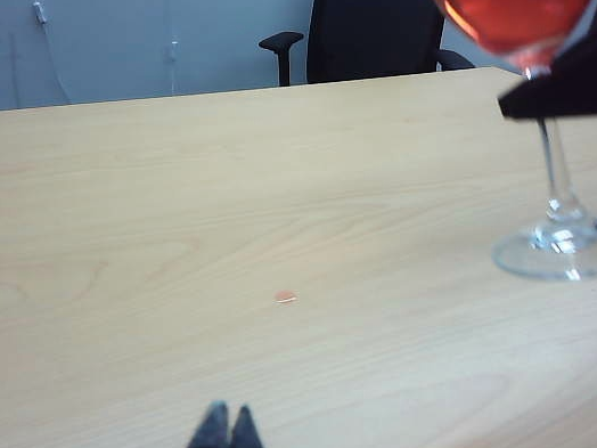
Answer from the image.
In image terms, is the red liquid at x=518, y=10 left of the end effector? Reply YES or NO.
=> NO.
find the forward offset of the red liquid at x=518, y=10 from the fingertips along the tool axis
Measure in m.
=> Roughly 0.162 metres.
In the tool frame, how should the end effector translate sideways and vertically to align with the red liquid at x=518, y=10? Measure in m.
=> 0.104 metres to the right; 0.050 metres up.
